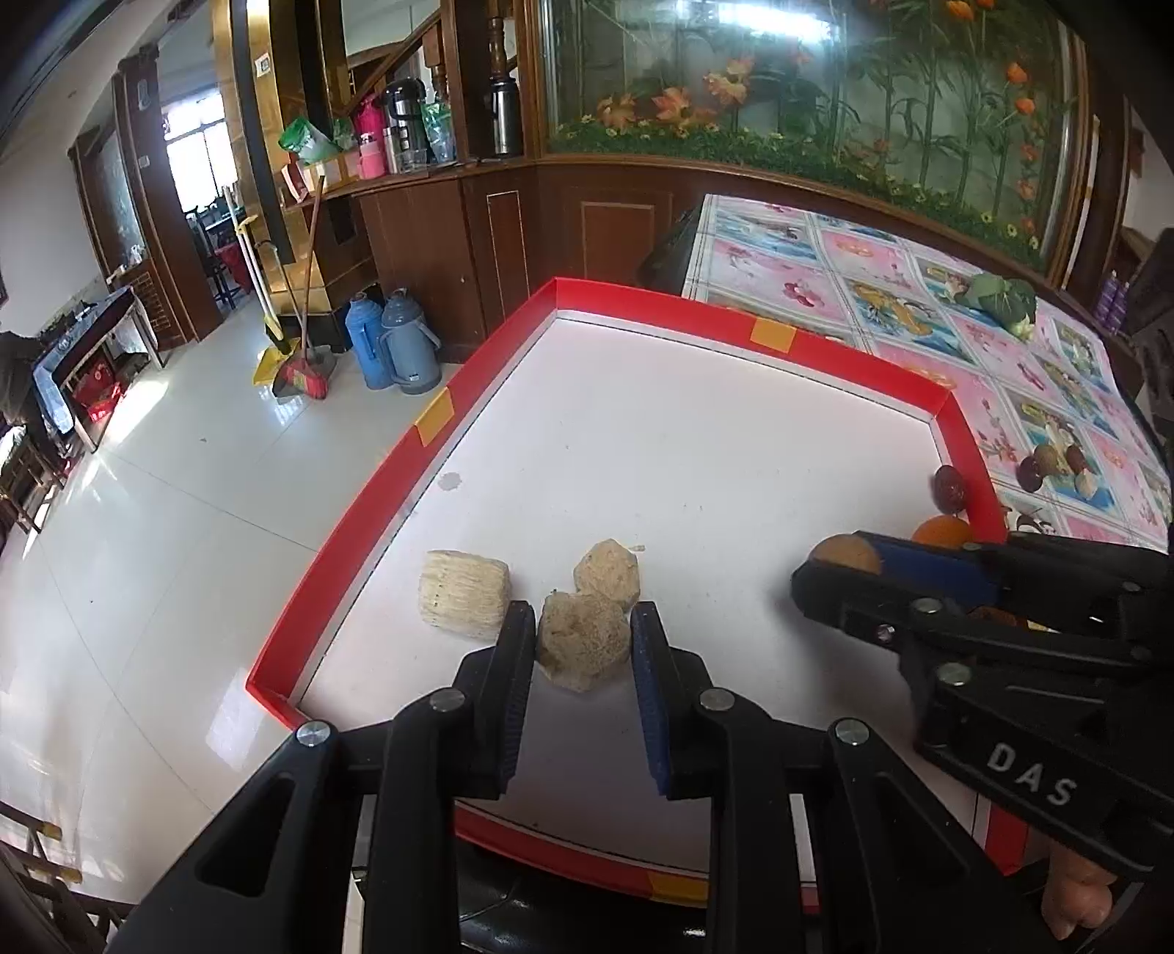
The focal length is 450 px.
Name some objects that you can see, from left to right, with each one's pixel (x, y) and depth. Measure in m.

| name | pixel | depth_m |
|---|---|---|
| yellow dustpan | [271, 359] | 1.690 |
| broom | [299, 370] | 1.535 |
| blue thermos | [363, 318] | 1.331 |
| pink bottle | [372, 155] | 1.103 |
| blue thermos | [411, 346] | 1.379 |
| red and white tray | [717, 445] | 0.196 |

